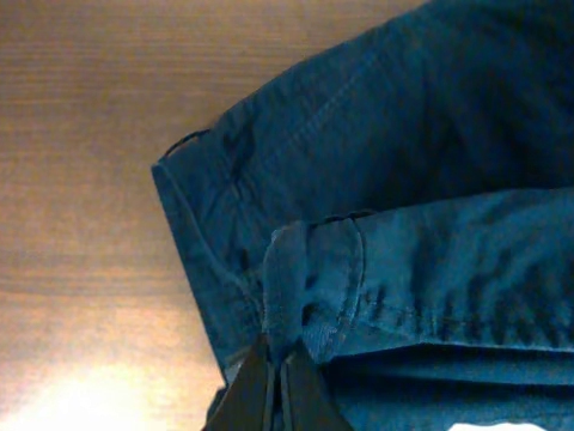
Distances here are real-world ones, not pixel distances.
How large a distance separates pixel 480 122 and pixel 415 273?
14.5 centimetres

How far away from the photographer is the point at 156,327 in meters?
0.318

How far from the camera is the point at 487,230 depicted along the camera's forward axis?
28.2 cm

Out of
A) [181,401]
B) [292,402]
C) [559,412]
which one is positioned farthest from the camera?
[181,401]

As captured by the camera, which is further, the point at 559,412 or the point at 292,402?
the point at 559,412

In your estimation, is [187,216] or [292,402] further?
[187,216]

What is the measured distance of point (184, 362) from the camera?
0.316m

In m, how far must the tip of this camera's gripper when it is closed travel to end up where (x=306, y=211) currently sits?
0.225

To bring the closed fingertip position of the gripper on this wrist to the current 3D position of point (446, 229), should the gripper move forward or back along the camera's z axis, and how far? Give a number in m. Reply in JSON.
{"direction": "forward", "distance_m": 0.187}

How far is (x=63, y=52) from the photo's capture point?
0.332 m

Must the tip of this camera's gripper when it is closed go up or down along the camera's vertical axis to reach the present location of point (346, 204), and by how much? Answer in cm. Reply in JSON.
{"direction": "up", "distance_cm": 4.3}

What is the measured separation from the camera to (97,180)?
325mm

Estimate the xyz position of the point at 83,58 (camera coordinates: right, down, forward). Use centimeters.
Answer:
(-17.7, -13.6, 33.2)

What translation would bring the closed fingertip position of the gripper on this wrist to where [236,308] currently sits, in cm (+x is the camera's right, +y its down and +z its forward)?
(-3.9, 4.1, 21.9)

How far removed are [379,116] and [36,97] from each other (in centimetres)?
29.4

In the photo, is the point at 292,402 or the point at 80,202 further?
the point at 80,202

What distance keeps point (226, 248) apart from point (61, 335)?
156 millimetres

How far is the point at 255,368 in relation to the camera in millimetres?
74

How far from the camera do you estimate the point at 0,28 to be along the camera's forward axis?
33.4 centimetres

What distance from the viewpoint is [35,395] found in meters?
0.315

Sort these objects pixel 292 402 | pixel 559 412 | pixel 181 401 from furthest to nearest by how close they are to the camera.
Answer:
1. pixel 181 401
2. pixel 559 412
3. pixel 292 402

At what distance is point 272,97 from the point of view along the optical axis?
328mm

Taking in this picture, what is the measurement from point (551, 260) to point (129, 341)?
33.2 cm

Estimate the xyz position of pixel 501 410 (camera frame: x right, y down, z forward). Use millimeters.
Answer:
(150, 136, 271)

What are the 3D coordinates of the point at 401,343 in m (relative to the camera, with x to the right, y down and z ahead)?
(0.080, 0.090, 0.273)

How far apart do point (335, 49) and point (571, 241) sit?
0.771ft

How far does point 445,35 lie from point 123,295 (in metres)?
0.348
